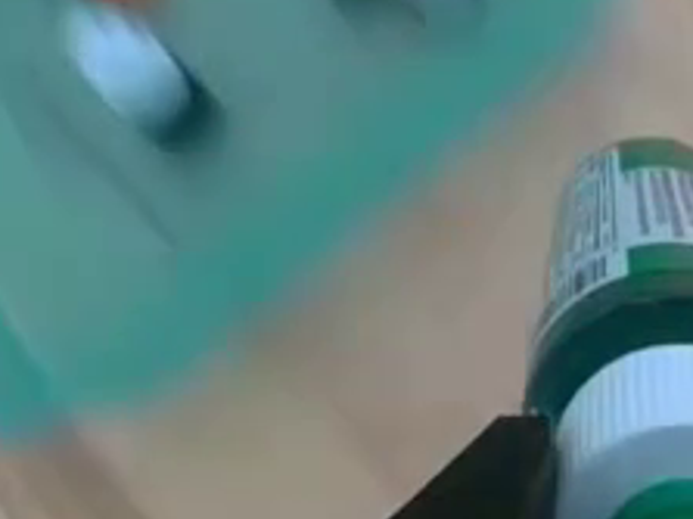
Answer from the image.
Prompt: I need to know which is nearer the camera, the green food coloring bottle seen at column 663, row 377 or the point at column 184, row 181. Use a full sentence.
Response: Between the green food coloring bottle seen at column 663, row 377 and the point at column 184, row 181, the one more in the foreground is the green food coloring bottle seen at column 663, row 377.

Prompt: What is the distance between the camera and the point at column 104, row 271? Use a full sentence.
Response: The point at column 104, row 271 is at a depth of 266 millimeters.

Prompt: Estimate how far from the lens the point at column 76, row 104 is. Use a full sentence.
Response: The point at column 76, row 104 lies at roughly 277 millimeters from the camera.

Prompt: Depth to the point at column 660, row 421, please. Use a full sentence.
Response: The distance from the camera to the point at column 660, row 421 is 84 millimeters.

